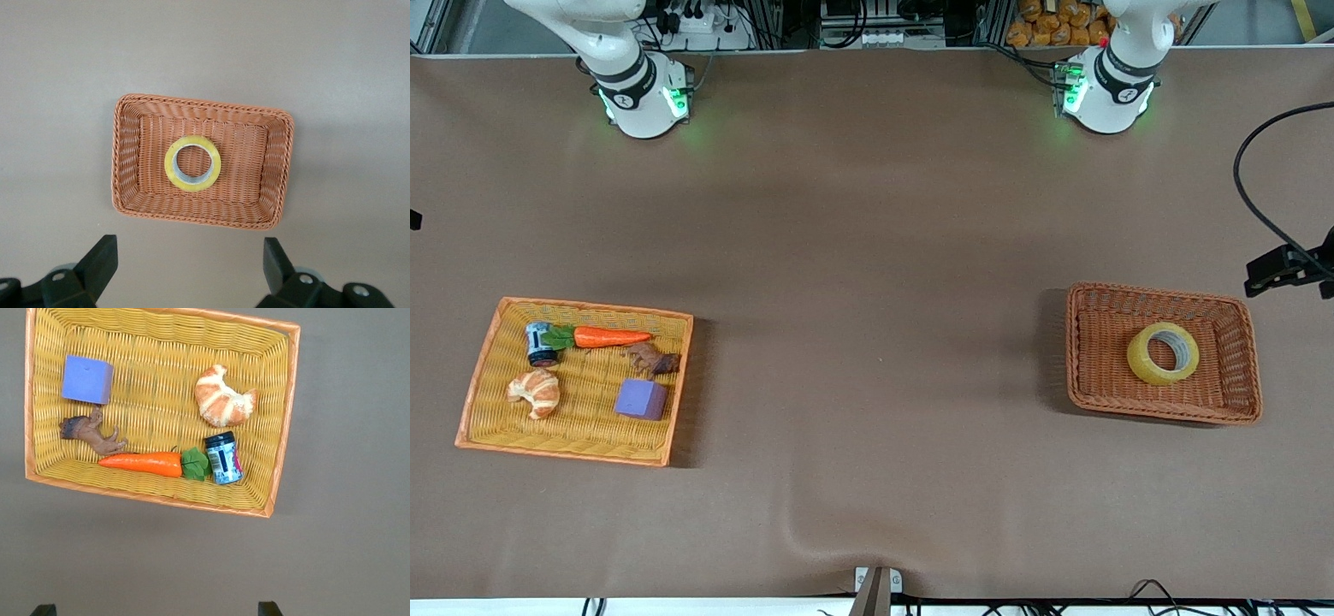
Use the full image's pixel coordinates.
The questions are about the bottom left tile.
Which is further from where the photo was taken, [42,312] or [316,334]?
[316,334]

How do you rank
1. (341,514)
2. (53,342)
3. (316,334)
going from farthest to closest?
(341,514)
(316,334)
(53,342)

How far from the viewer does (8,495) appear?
0.582 metres

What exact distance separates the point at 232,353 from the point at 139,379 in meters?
0.155

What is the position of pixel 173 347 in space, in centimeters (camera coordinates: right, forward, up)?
(-5.2, 55.8, 18.4)

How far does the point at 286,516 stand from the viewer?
0.597 m

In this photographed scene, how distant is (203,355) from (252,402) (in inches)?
4.45

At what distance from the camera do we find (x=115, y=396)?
0.567 m

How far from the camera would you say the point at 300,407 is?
0.576 metres

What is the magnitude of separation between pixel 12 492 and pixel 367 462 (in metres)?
0.617

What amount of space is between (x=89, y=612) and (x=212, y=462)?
0.369m

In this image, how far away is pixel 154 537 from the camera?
1.957 ft

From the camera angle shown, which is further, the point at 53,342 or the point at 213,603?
the point at 213,603

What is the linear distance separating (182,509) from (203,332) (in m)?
0.287

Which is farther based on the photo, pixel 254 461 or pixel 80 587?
pixel 80 587

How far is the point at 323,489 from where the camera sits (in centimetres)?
59.2

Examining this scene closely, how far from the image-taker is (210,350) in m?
0.558

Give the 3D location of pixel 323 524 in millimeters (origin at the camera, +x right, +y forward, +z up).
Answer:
(206, 600, -109)

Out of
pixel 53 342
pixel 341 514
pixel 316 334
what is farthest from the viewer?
pixel 341 514

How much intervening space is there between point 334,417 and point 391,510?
191 mm

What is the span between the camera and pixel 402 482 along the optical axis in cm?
59.3

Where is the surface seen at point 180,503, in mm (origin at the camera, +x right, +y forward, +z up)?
(-39, 520, -64)

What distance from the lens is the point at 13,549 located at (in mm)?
593
